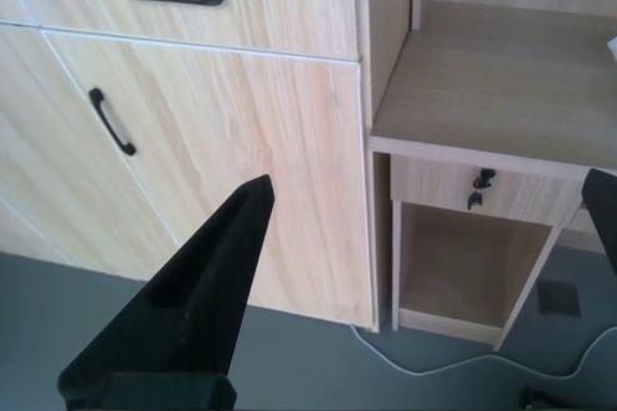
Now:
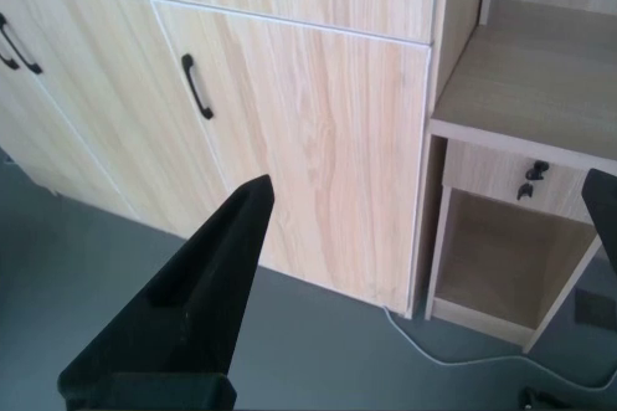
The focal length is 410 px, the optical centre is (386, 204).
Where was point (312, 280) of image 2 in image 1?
[271, 306]
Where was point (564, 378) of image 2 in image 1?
[535, 371]
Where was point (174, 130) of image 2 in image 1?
[95, 170]
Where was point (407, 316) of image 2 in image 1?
[375, 329]
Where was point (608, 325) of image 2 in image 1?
[571, 312]
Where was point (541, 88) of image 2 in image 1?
[480, 92]
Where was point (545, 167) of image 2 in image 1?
[492, 174]
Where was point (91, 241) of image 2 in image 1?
[19, 294]
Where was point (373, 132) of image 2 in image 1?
[311, 154]
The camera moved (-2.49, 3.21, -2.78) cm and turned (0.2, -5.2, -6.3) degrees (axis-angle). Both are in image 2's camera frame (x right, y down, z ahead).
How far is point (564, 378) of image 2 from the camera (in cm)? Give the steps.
Same point in image 1: (535, 371)
Lens distortion: small
Corrected for the turn = (535, 371) rotated by (-0.2, 5.2, 6.3) degrees = (558, 397)
Disparity in y = 397 - 378 = 19 px
Pixels from centre = 397 - 204 = 193 px
Depth = (focal length * move down - pixels from centre * move ahead) / disparity = (410 * 3.21 - 193 * (-2.78)) / 19 = (1316.1 - (-536.54)) / 19 = 1852.64 / 19 = 97.5 cm
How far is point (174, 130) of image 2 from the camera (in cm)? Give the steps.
Same point in image 1: (95, 170)
Lens distortion: small
Corrected for the turn = (95, 170) rotated by (-0.2, 5.2, 6.3) degrees = (153, 145)
Disparity in x = 153 - 174 = -21 px
Pixels from centre = 153 - 386 = -233 px
Depth = (focal length * move right - pixels from centre * move ahead) / disparity = (410 * (-2.49) - (-233) * (-2.78)) / (-21) = (-1020.9 - 647.74) / (-21) = -1668.64 / (-21) = 79.5 cm
